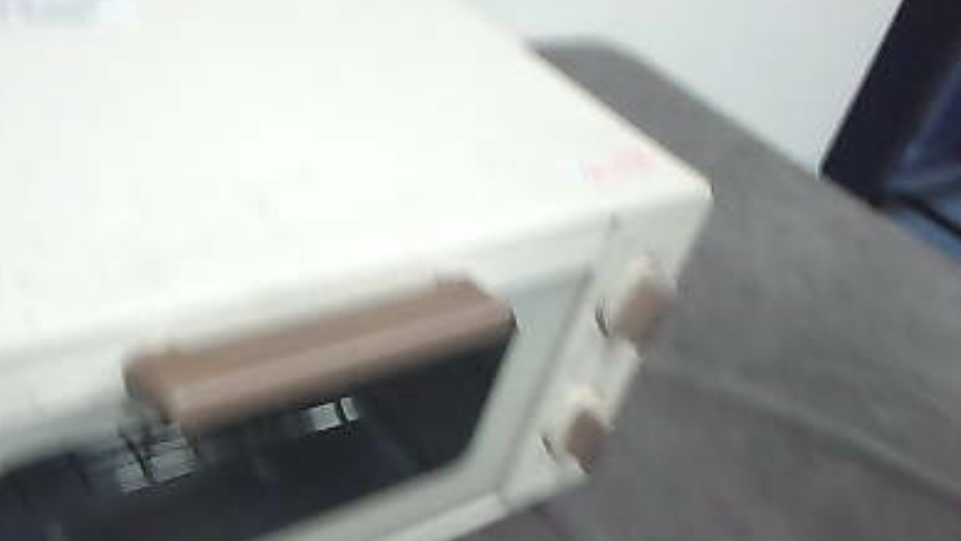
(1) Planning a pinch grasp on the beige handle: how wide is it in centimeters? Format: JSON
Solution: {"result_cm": 2.5}
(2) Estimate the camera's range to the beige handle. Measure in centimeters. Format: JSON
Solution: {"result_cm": 32.3}
